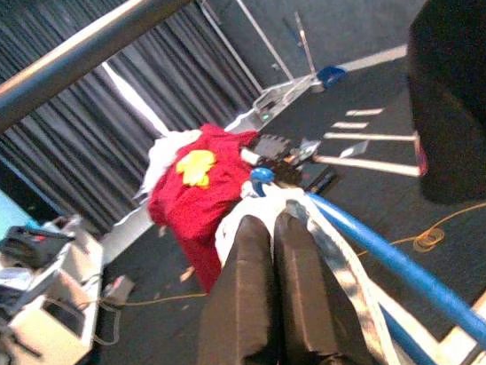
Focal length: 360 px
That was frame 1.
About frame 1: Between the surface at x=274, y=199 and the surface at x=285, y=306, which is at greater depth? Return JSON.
{"result": "surface at x=274, y=199"}
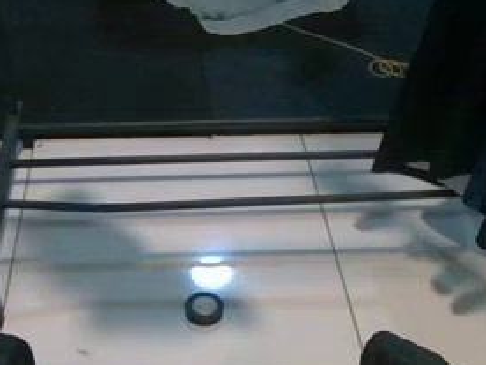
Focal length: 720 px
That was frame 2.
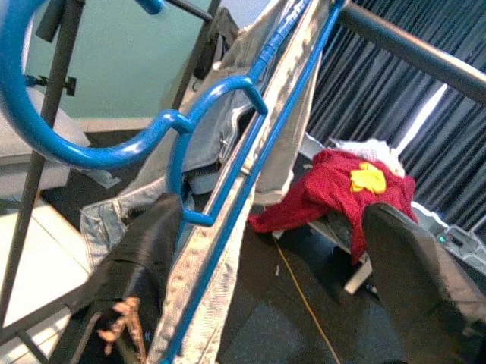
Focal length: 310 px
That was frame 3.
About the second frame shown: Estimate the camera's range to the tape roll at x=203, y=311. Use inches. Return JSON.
{"result_in": 42.6}
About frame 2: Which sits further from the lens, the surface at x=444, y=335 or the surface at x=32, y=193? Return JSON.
{"result": "surface at x=32, y=193"}
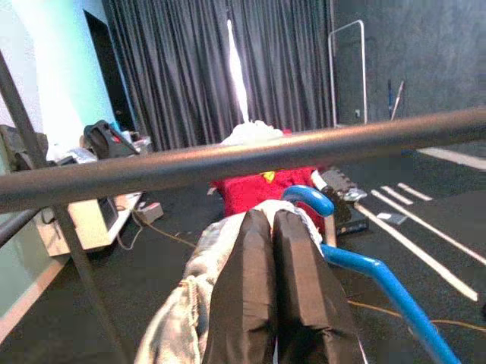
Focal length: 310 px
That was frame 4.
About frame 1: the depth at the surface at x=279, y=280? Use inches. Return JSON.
{"result_in": 2.9}
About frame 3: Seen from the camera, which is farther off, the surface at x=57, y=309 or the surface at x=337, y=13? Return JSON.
{"result": "surface at x=57, y=309"}
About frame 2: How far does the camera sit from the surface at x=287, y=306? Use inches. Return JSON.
{"result_in": 44.0}
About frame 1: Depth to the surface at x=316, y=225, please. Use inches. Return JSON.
{"result_in": 3.9}
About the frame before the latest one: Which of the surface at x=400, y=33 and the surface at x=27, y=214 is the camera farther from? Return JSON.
{"result": "surface at x=27, y=214"}
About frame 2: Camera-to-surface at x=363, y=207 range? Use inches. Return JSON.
{"result_in": 52.4}
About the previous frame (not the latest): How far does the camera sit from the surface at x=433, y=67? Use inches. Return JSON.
{"result_in": 9.8}
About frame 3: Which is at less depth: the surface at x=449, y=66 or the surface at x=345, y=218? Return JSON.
{"result": "surface at x=449, y=66"}
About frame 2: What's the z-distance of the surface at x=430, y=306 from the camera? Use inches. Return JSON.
{"result_in": 45.0}
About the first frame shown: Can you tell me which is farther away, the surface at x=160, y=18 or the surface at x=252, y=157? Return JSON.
{"result": "surface at x=252, y=157"}
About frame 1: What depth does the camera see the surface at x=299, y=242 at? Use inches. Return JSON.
{"result_in": 3.1}
